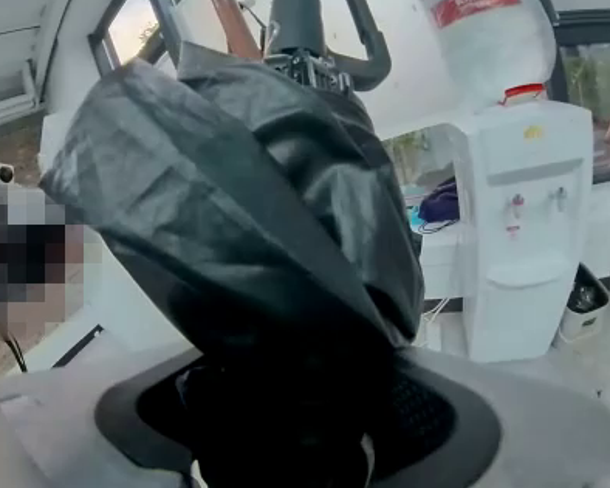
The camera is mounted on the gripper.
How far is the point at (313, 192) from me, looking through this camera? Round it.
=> About 0.07 m.
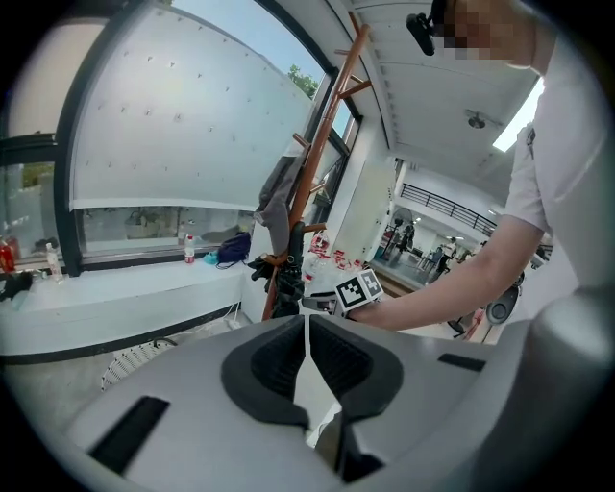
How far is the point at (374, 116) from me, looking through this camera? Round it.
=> About 1.62 m.
